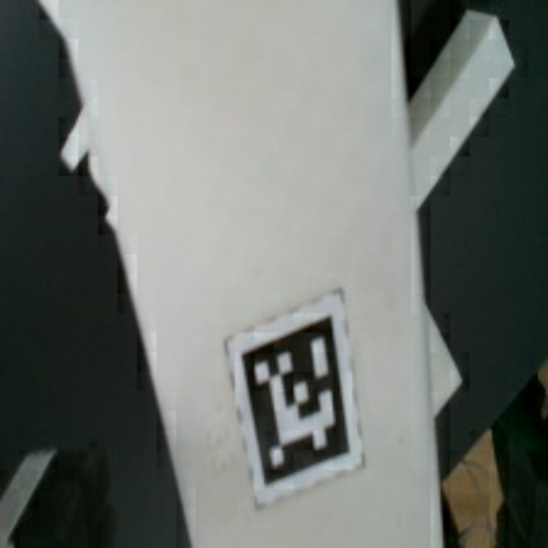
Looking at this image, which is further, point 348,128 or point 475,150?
point 475,150

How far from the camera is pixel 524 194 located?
266mm

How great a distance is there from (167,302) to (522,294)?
285 millimetres

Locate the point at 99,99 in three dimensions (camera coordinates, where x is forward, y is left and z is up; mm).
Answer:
(76, 35, 19)

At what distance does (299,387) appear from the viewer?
8.9 centimetres

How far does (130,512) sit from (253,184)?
275mm

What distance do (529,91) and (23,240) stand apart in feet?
1.078

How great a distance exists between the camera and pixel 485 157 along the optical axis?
25.7cm

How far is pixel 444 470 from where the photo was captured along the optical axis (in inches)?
12.51

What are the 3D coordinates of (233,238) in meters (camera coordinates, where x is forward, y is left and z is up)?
(0.081, 0.009, 0.004)

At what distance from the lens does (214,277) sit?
0.083m

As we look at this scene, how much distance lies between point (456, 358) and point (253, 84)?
26.5 cm

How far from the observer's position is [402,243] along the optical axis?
0.083 m

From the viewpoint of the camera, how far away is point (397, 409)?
0.092 metres

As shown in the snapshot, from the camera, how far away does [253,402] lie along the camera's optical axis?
3.50 inches

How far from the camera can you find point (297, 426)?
0.298 ft

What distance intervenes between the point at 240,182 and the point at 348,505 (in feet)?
0.175

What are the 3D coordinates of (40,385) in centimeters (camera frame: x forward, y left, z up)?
(27.1, 16.6, -4.5)

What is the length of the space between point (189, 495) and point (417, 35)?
21.0 centimetres

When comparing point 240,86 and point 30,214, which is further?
point 30,214
